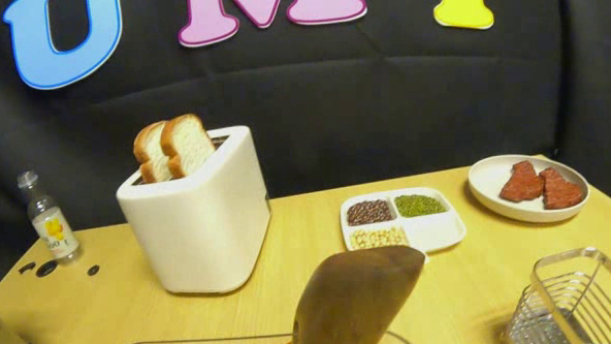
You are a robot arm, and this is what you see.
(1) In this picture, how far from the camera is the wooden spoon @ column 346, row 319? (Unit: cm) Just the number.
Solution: 7.9
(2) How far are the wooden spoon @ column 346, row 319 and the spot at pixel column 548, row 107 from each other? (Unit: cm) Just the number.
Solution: 101.7
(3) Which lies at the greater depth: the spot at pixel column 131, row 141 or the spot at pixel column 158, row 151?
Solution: spot at pixel column 131, row 141
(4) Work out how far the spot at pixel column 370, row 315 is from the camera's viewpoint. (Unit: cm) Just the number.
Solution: 7.9
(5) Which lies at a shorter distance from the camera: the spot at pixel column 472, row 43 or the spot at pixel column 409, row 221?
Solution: spot at pixel column 409, row 221
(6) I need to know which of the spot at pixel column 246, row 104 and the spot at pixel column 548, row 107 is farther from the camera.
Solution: spot at pixel column 548, row 107
